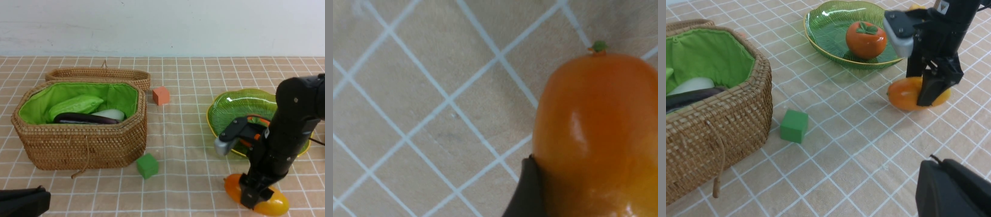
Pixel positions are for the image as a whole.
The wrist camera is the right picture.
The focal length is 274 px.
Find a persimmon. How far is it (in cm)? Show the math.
Position in the image: (866, 40)
Opposite edges: (847, 31), (884, 49)
Span in the image = √((884 - 847)² + (49 - 31)²) = 41 px
Actual span ≈ 8.9 cm
Depth = focal length × actual span / span in the image = 274 × 8.9 / 41 = 59.5 cm
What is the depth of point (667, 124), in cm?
28.6
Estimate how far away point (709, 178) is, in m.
0.375
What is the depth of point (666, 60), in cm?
39.2
